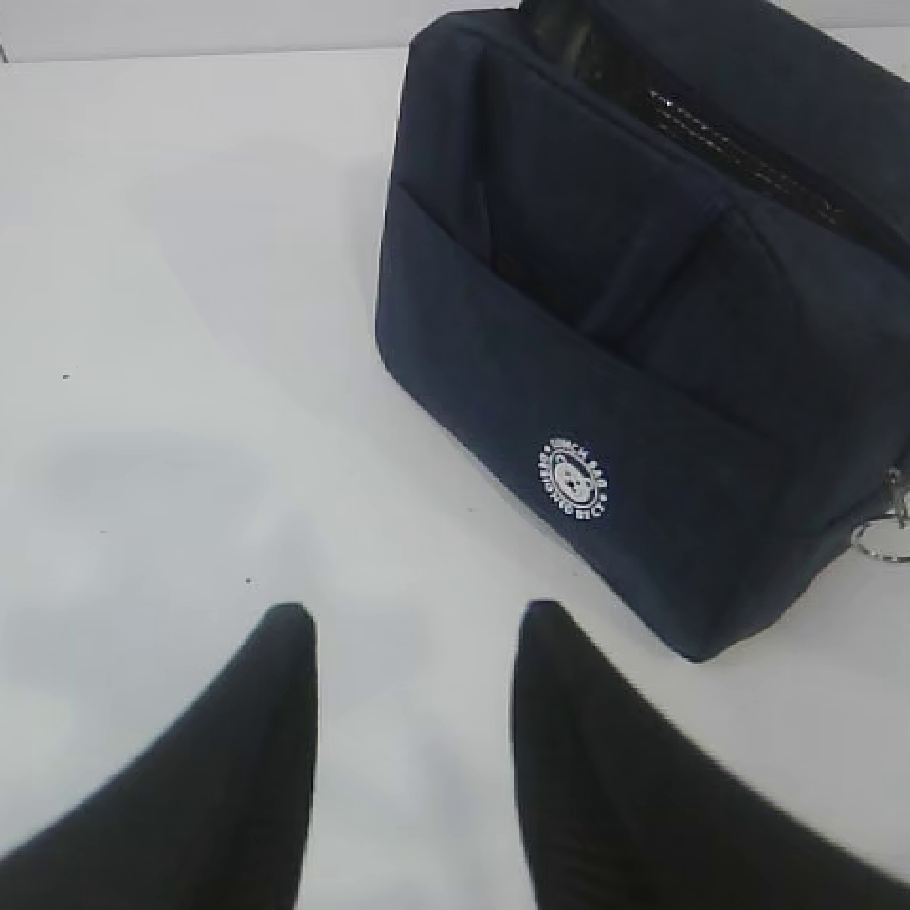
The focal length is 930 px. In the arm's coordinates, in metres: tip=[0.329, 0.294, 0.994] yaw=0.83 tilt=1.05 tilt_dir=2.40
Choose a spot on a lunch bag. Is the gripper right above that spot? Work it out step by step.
Lunch bag: pixel (681, 321)
Spot straight below the gripper: below the image
Gap right in the image ≈ 0.089 m
Gap up in the image ≈ 0.164 m
Image right, in the arm's axes = (cos(yaw), sin(yaw)) = (cos(0.83), sin(0.83)) = (0.675, 0.738)
Image up, in the arm's axes = (-sin(yaw), cos(yaw)) = (-0.738, 0.675)
Move = gap right × image right + gap up × image up = 0.089 × (0.675, 0.738) + 0.164 × (-0.738, 0.675) = (-0.061, 0.176) m
Goal = tip + move = (0.329, 0.294) + (-0.061, 0.176) = (0.268, 0.470) m
Length of the move = √((-0.061)² + 0.176²) = 0.186 m
Lined up (within 0.02 m)? 0.186 ≥ 0.02, so no
